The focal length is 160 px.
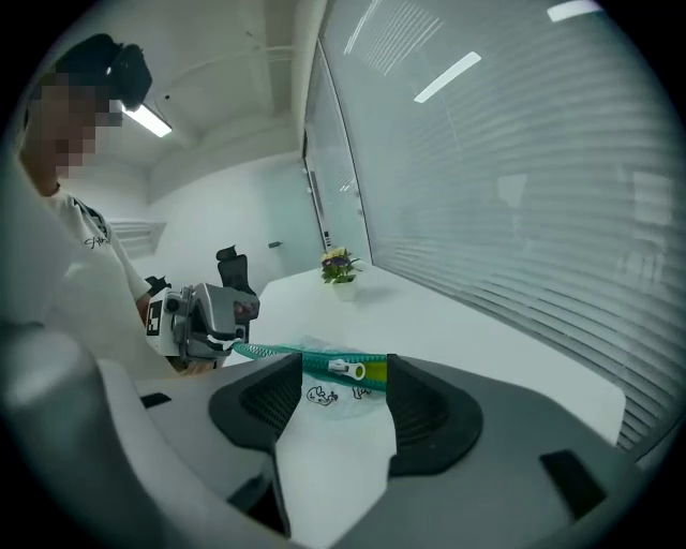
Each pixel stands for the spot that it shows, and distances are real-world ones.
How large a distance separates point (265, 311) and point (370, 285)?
399 mm

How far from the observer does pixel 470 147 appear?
22.6 cm

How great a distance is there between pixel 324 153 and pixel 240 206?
1849mm

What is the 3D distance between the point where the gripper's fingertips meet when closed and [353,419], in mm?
156

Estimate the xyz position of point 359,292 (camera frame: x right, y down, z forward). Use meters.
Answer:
(0.055, 0.054, 0.558)

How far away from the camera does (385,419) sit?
16.6cm

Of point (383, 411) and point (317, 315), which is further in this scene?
point (317, 315)

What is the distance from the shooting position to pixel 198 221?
2.065 metres

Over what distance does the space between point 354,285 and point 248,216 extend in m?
2.548

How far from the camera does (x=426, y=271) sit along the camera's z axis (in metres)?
0.502

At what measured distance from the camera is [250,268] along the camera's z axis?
2.457 metres

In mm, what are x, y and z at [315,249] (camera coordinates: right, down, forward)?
(-467, -453, 2663)

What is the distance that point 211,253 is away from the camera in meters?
2.238

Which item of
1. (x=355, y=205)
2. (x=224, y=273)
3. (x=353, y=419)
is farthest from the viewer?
(x=224, y=273)

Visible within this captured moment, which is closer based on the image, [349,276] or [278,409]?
[278,409]

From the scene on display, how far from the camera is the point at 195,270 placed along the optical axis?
221.5 centimetres

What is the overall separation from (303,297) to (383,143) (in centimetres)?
63.8

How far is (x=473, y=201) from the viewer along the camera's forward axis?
274 millimetres

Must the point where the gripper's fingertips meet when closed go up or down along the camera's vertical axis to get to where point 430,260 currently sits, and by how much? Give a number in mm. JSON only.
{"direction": "up", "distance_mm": 104}

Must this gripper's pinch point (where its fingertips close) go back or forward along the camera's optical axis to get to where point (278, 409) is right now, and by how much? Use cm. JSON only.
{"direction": "back", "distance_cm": 4.2}

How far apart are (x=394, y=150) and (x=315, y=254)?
2.335 meters

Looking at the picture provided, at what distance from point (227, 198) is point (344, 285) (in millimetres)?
2772

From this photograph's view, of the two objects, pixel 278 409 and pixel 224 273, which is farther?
pixel 224 273

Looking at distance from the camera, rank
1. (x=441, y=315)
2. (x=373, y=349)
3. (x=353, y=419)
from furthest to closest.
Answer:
1. (x=441, y=315)
2. (x=373, y=349)
3. (x=353, y=419)

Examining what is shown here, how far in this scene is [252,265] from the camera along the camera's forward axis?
8.056 feet

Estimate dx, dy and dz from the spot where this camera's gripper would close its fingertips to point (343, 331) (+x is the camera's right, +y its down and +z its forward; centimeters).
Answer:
(0.7, 7.6, 26.1)

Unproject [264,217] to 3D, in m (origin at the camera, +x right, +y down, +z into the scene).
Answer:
(-1.254, -0.938, 2.338)
